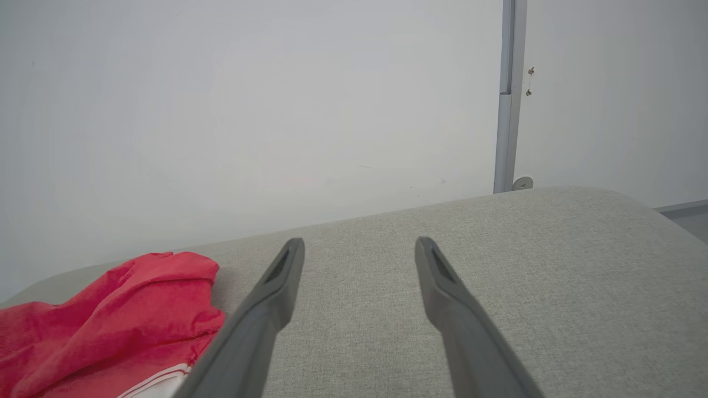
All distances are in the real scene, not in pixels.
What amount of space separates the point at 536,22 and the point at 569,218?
14.17 inches

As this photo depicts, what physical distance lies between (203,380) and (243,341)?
1.2cm

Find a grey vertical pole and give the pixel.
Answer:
(506,110)

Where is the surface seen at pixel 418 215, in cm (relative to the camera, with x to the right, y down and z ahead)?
(9.3, 2.5, 39.0)

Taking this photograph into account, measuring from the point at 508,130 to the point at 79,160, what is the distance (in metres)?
0.85

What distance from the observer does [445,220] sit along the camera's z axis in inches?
14.50

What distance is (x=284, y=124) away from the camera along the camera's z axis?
485 millimetres

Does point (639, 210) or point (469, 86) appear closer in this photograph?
point (639, 210)

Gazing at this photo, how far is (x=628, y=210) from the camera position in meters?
0.33

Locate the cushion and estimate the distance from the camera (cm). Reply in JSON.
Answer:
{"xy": [553, 265], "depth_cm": 27.3}

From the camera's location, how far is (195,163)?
51.6 centimetres

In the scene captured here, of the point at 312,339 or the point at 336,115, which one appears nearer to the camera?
the point at 312,339

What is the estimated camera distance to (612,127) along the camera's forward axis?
1.812ft

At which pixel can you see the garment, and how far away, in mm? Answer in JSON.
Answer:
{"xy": [110, 315], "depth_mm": 243}

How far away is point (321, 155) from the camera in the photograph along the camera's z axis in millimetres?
514

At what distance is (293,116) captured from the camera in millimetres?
479

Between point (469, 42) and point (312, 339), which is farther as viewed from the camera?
point (469, 42)

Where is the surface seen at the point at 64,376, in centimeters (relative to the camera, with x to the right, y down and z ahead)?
(-25.8, 15.9, 22.8)

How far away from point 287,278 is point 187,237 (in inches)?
24.27

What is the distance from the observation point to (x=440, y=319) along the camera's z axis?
7.9 cm
